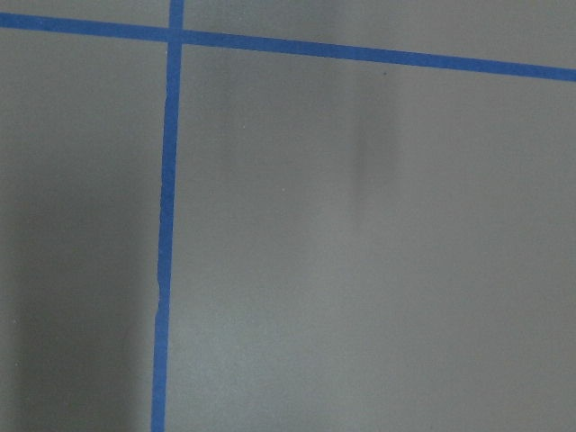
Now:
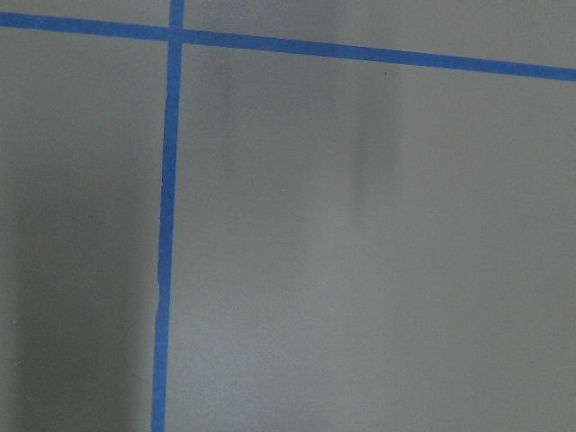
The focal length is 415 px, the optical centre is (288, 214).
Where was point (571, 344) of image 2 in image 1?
[570, 324]
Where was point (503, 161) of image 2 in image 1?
[497, 137]
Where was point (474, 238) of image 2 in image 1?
[468, 218]
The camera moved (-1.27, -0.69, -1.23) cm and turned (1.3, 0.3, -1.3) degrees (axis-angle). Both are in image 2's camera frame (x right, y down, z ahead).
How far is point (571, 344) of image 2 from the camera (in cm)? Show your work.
Same point in image 1: (570, 324)
Lens distortion: small
With the camera's turn undone = (570, 324) rotated by (-1.3, -0.3, 1.3) degrees = (566, 340)
Shift in x = 566 - 571 = -5 px, too small to triangulate
Depth ≈ 37.4 cm
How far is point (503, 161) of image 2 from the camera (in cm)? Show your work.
Same point in image 1: (497, 137)
Lens distortion: small
With the camera's turn undone = (497, 137) rotated by (-1.3, -0.3, 1.3) degrees = (495, 152)
Shift in y = 152 - 161 = -9 px, too small to triangulate
Depth ≈ 36.0 cm
